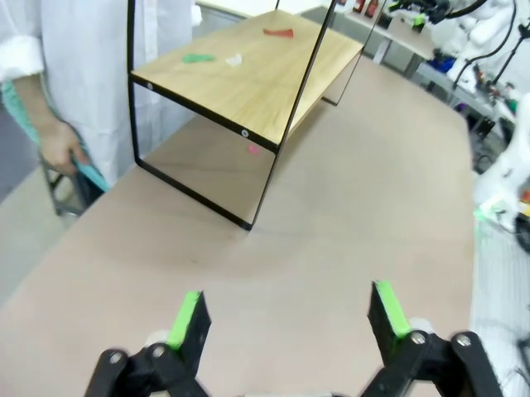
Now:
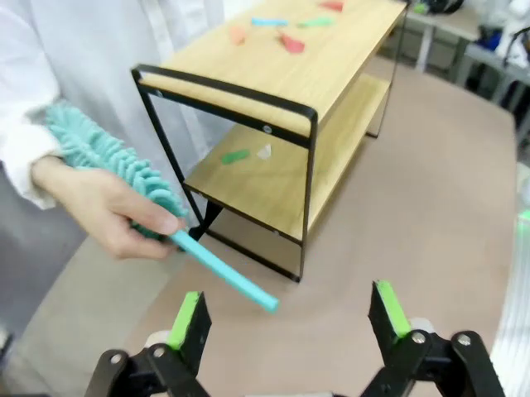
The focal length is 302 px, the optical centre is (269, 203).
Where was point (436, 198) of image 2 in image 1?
[399, 169]
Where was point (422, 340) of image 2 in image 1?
on the gripper
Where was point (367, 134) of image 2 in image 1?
[325, 99]
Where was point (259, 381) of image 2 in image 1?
hidden
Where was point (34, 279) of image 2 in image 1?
out of view
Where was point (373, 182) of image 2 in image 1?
[333, 142]
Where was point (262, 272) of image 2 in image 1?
[204, 214]
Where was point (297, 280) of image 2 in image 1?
[248, 228]
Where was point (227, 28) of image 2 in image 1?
out of view
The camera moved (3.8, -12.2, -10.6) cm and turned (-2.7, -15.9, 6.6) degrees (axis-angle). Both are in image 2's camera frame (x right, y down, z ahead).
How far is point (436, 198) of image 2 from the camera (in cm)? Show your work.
Same point in image 1: (399, 169)
Lens distortion: too large to triangulate
Estimated depth ≈ 57.9 cm
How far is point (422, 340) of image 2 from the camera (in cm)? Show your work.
Same point in image 1: it moves with the camera, so can't triangulate
Estimated depth ≈ 9.0 cm
